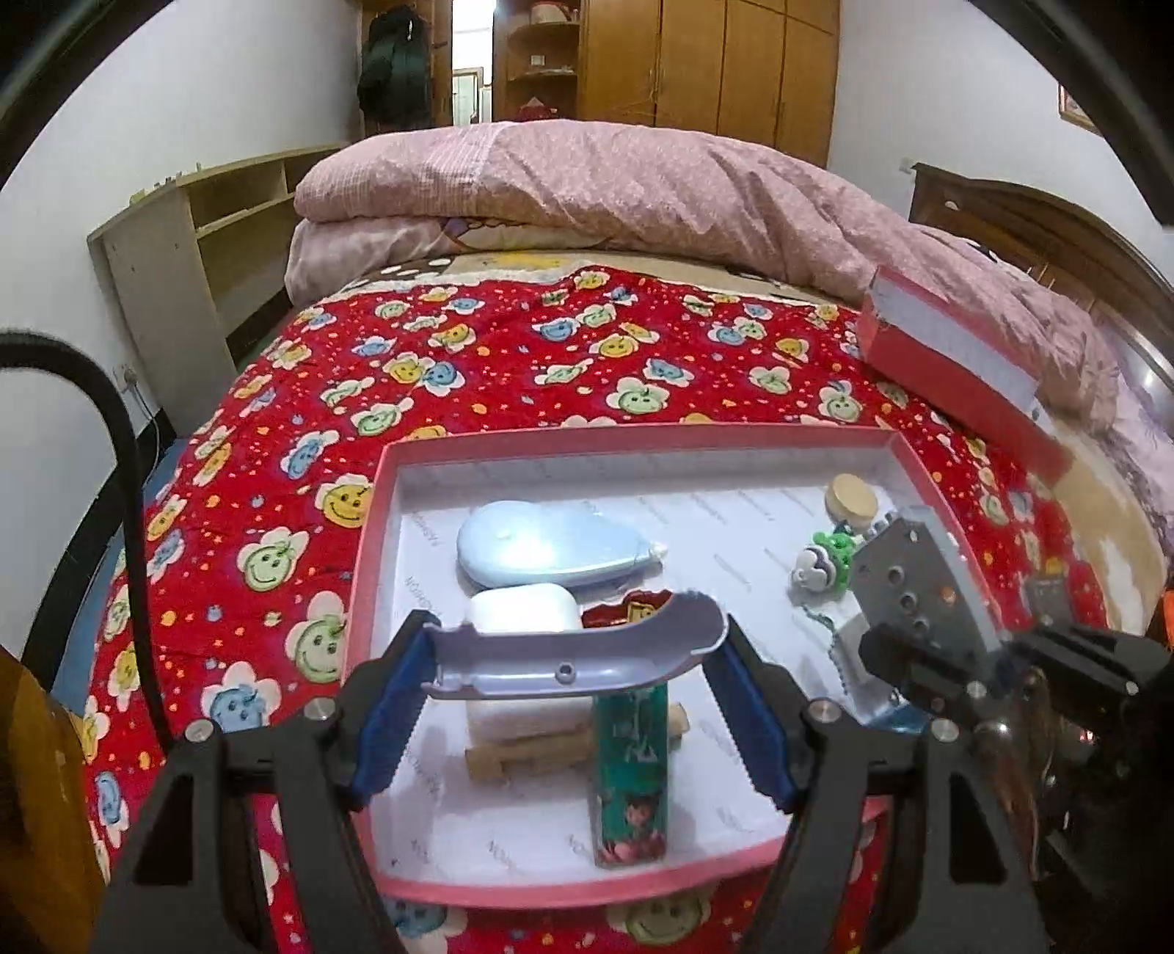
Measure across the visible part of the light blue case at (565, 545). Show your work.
True size ≈ 8.2 cm
Edges: (456, 545), (659, 546)
Apparent size = √((659 − 456)² + (546 − 545)²) = 203 px
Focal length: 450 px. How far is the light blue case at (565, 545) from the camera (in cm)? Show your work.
Depth = focal length × true size / apparent size = 450 × 8.2 / 203 = 18.2 cm
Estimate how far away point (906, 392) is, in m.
0.32
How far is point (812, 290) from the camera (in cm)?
57.3
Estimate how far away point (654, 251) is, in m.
0.58
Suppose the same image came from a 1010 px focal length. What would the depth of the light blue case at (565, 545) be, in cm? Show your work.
Depth = focal length × true size / apparent size = 1010 × 8.2 / 203 = 40.8 cm
